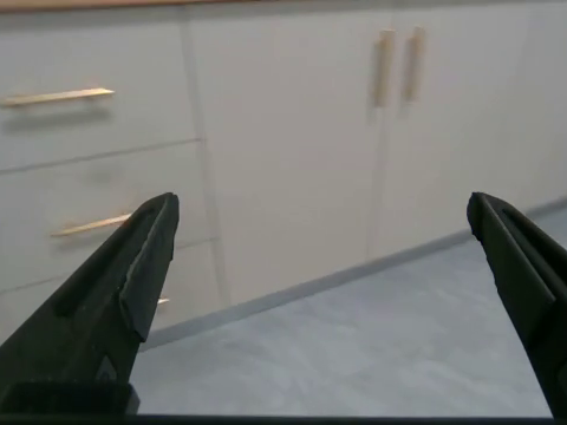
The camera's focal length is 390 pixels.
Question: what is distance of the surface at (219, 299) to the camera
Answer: Approximately 100.3 cm.

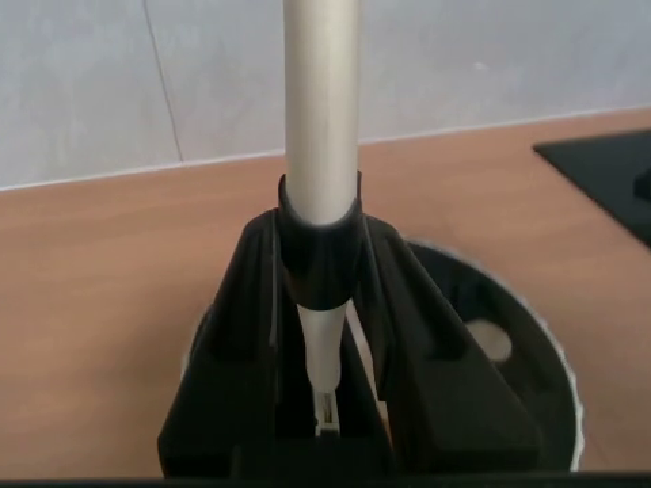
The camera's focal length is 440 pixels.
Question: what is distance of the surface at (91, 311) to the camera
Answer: Approximately 40.8 cm.

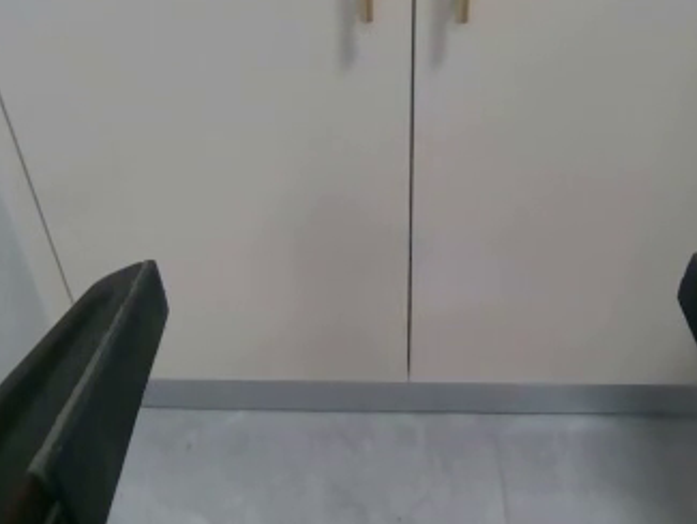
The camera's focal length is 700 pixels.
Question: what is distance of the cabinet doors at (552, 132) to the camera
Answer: Approximately 69.4 cm.

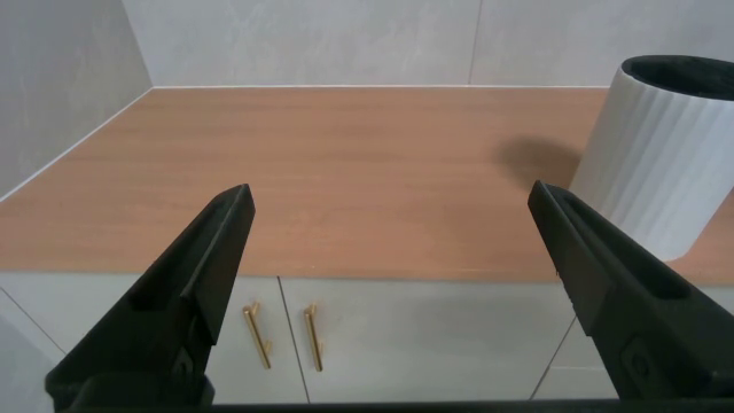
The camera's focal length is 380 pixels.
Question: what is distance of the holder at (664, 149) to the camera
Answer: Approximately 36.4 cm.

